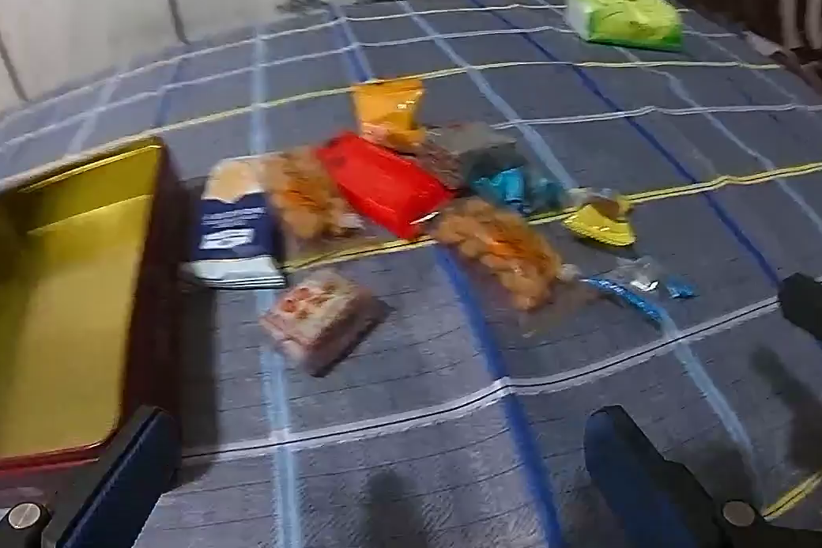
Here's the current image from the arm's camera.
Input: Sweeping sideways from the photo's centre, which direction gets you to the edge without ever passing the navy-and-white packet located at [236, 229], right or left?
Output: right
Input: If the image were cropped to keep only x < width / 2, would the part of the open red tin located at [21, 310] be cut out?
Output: no
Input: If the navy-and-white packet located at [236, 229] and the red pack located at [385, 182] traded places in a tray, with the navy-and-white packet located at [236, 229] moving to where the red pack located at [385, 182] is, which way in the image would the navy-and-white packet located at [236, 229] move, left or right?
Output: right
